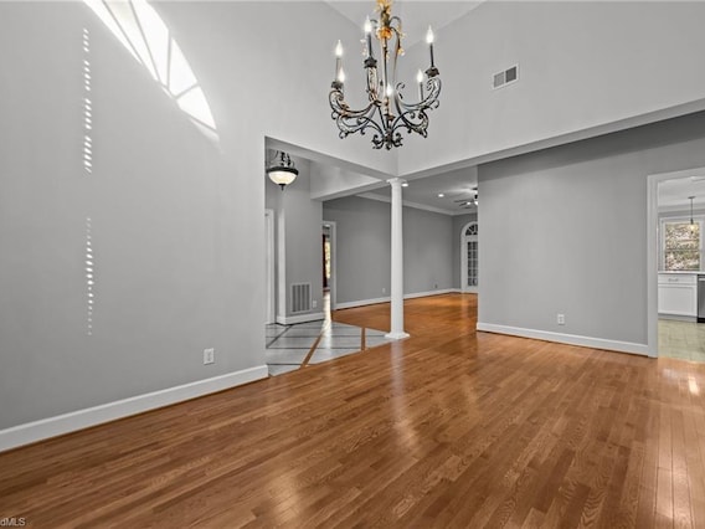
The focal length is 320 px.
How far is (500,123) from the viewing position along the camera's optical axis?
3877 mm

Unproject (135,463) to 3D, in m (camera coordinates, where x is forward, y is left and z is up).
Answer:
(2.03, 1.29, -1.20)

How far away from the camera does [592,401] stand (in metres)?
2.63

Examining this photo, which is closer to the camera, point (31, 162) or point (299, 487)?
point (299, 487)

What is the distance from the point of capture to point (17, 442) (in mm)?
2236

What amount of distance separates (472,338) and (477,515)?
3.58 meters

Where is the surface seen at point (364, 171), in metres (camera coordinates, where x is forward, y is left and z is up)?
(4.86, -0.20, 1.39)

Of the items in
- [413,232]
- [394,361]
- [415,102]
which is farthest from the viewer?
[413,232]

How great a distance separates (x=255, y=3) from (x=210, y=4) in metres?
0.53

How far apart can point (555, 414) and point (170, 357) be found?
3189 mm

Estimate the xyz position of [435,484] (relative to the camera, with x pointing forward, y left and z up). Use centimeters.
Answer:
(171, -45, -118)

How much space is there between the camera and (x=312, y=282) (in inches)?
271

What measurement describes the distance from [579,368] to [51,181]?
4996 mm

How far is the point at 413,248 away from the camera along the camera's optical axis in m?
10.1

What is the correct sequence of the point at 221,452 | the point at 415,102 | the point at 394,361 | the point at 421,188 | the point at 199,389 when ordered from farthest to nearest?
the point at 421,188
the point at 415,102
the point at 394,361
the point at 199,389
the point at 221,452

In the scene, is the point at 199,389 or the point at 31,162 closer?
the point at 31,162

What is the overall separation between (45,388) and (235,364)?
1326 millimetres

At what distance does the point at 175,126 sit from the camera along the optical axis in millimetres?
2899

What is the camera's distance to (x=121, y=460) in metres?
2.07

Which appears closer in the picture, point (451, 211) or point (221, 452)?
point (221, 452)

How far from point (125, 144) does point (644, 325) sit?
18.7 ft

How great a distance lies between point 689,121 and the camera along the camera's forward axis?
134 inches

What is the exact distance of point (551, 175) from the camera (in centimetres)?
449
